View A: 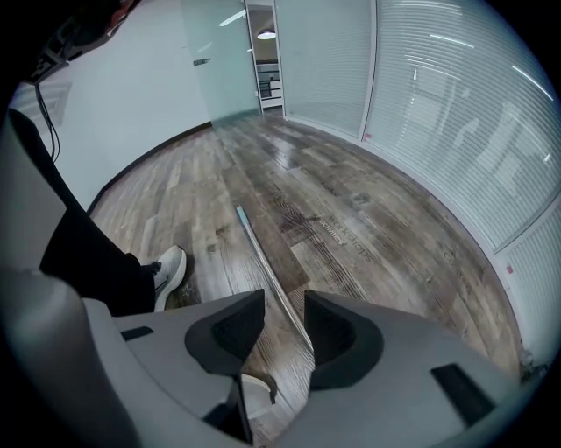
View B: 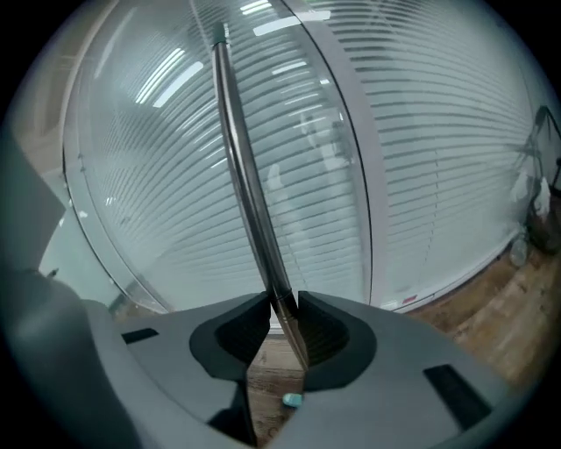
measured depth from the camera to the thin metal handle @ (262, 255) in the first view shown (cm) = 35.6
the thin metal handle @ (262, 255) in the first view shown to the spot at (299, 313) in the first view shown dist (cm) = 17.5
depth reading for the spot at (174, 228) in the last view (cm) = 28.1
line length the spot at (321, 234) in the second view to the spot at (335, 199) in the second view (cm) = 6.3
